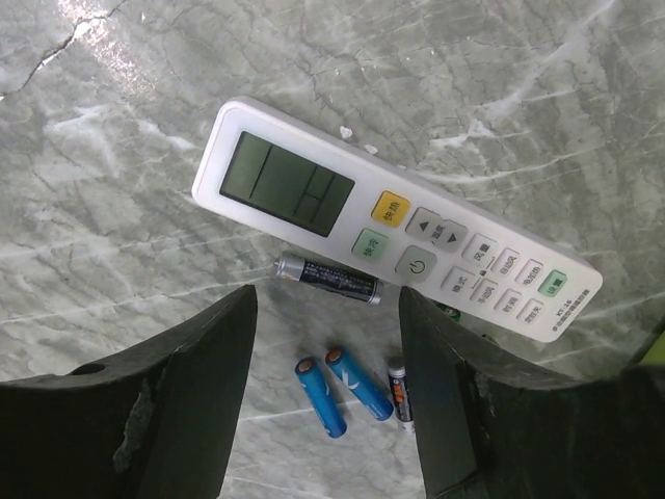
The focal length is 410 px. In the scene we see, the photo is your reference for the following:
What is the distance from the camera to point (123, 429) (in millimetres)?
61

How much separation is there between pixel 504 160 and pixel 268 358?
0.413ft

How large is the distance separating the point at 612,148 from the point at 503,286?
6.6 cm

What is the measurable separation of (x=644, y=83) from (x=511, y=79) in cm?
4.8

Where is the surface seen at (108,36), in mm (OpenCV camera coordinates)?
(-70, -64, 123)

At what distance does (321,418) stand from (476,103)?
0.481 feet

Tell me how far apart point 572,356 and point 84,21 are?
0.765 ft

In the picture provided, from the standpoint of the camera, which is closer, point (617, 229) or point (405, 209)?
point (405, 209)

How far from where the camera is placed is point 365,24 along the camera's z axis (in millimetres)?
126

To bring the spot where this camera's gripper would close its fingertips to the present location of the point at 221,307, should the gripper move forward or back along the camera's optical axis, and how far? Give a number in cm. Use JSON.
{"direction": "back", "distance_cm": 2.8}

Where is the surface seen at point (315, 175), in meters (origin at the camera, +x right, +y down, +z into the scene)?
(-0.008, -0.022, 0.128)

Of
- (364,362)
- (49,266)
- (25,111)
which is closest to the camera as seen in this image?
(25,111)

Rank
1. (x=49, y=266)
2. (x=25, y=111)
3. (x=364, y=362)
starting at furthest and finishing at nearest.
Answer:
1. (x=364, y=362)
2. (x=49, y=266)
3. (x=25, y=111)

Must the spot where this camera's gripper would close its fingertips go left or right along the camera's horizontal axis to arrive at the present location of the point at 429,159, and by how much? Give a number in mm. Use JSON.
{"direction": "right", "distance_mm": 37}

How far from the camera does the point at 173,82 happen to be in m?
0.130

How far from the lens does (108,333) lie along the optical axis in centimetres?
16.9

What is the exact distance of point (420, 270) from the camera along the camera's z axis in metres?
0.143

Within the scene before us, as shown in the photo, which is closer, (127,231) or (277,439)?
(127,231)

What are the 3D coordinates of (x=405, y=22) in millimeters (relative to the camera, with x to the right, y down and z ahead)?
(21, -70, 127)

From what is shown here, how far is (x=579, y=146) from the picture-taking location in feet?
0.487

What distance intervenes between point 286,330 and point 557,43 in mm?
145

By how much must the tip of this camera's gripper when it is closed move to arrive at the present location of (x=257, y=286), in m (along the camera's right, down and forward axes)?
(-0.028, -0.003, 0.015)

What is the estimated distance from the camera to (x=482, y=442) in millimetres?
61

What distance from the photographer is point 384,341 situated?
0.593 feet

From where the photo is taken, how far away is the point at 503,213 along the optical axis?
158mm

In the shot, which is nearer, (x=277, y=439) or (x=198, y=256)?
(x=198, y=256)

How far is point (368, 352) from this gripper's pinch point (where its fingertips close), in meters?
0.048
